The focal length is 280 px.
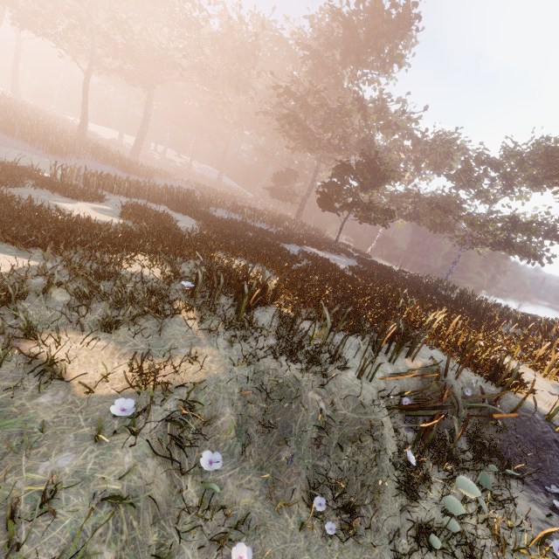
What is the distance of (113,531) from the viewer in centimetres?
256

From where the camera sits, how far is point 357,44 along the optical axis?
3012 centimetres

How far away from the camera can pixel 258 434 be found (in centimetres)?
482

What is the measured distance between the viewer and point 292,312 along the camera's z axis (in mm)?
7586

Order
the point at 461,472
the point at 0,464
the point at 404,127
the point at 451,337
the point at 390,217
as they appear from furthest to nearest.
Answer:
the point at 404,127, the point at 390,217, the point at 451,337, the point at 461,472, the point at 0,464

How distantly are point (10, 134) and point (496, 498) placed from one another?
35.1 metres

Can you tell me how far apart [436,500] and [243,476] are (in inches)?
130

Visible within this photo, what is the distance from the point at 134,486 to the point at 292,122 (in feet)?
110

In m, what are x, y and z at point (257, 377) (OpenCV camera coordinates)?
(-0.41, 1.80, 5.13)

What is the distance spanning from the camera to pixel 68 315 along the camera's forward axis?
4.72m

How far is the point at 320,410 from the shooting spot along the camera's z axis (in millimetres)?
4742

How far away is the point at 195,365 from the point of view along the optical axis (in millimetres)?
4602

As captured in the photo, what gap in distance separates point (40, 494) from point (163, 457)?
1.07 meters

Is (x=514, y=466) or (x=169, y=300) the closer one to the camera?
(x=169, y=300)

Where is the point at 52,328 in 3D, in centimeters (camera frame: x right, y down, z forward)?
(-349, 76, 431)

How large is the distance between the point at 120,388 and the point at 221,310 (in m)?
3.30

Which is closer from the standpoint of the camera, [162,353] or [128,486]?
[128,486]

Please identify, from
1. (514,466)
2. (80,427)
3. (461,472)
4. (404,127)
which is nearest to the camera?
(80,427)

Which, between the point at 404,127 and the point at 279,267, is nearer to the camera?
the point at 279,267

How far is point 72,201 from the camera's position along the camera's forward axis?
11703mm

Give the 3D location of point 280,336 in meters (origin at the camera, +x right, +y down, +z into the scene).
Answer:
(0.03, 1.27, 6.22)

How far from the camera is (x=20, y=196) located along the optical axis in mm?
9945

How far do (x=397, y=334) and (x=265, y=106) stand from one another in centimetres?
5339
